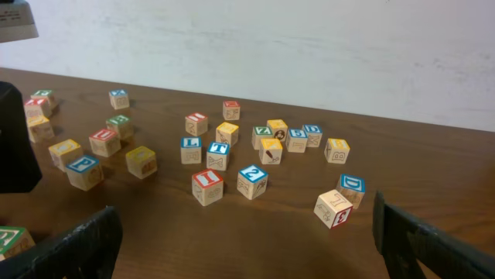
width (the cube seen at x=334, y=206)	4.5 centimeters
